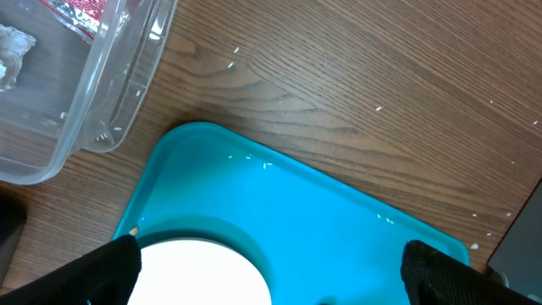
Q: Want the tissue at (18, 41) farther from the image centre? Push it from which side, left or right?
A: right
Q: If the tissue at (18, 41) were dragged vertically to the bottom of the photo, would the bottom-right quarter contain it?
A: no
